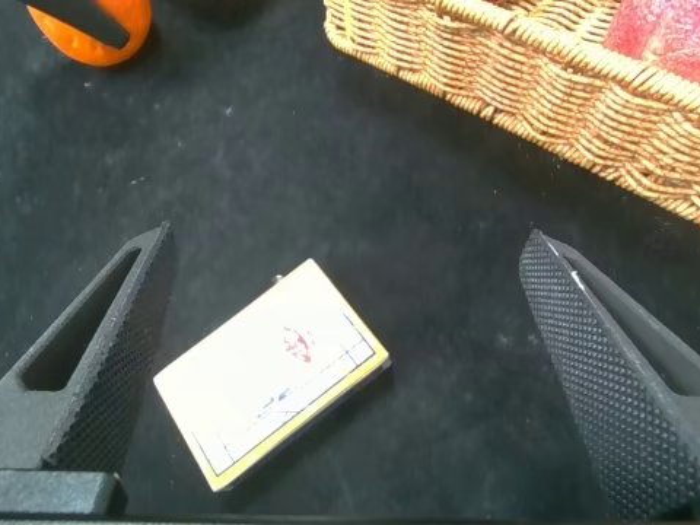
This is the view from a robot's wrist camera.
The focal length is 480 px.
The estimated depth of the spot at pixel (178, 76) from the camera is 31.7 centimeters.
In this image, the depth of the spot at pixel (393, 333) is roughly 23.1 centimeters.
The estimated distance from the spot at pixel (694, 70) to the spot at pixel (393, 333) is 16.6 centimeters.
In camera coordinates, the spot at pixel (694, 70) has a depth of 20.3 centimeters.
